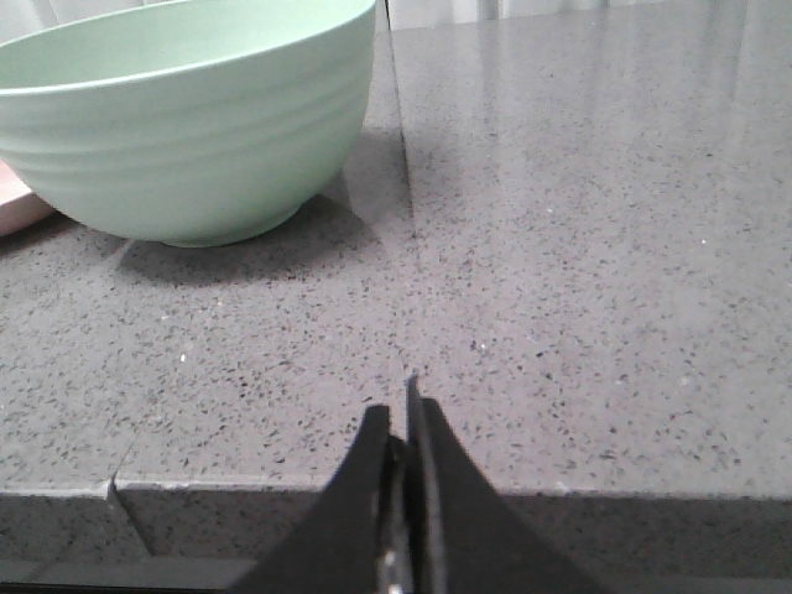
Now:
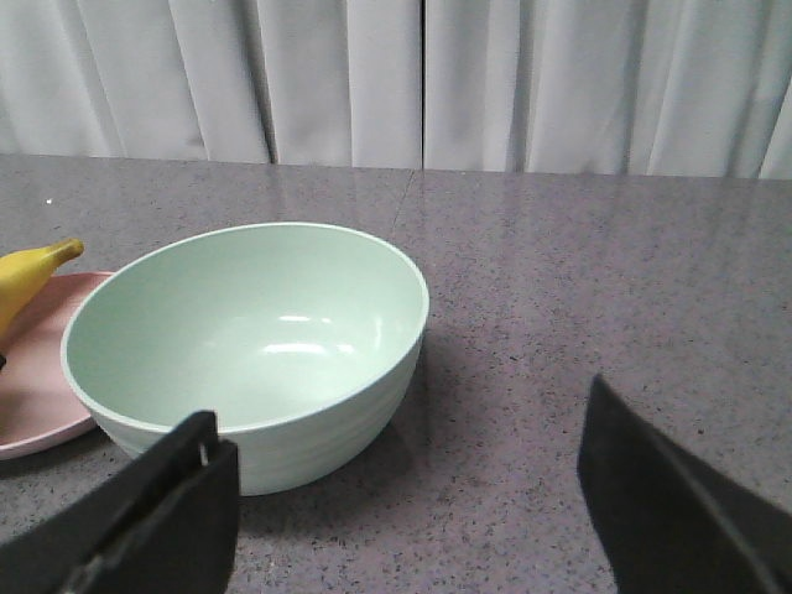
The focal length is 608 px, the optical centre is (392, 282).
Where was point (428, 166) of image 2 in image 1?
[395, 28]
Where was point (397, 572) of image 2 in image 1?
[365, 292]
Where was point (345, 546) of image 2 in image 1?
[305, 281]
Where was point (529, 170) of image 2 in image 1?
[502, 17]
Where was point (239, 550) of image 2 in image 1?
[182, 297]
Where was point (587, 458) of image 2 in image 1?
on the gripper
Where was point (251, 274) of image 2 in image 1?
[186, 61]
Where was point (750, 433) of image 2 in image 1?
[766, 149]
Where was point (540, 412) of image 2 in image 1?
[525, 165]
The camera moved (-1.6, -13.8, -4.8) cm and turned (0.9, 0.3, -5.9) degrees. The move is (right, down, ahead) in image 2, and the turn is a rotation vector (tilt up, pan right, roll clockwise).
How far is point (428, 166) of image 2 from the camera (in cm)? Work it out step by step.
Match in image 1: (395, 28)
Lens distortion: small
With the camera's turn undone = (395, 28) rotated by (-0.9, -0.3, 5.9) degrees = (417, 41)
Shift in y = 41 - 166 = -125 px
Pixels from centre = 41 - 282 = -241 px
Depth = (focal length * move down - pixels from centre * move ahead) / shift = (608 * (-13.8) - (-241) * (-4.8)) / (-125) = (-8390.4 - 1156.8) / (-125) = -9547.2 / (-125) = 76.4 cm
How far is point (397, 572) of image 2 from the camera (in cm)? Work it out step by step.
Match in image 1: (365, 292)
Lens distortion: small
With the camera's turn undone = (365, 292) rotated by (-0.9, -0.3, 5.9) degrees = (360, 299)
Shift in y = 299 - 572 = -273 px
Pixels from centre = 299 - 282 = 17 px
Depth = (focal length * move down - pixels from centre * move ahead) / shift = (608 * (-13.8) - 17 * (-4.8)) / (-273) = (-8390.4 - (-81.6)) / (-273) = -8308.8 / (-273) = 30.4 cm
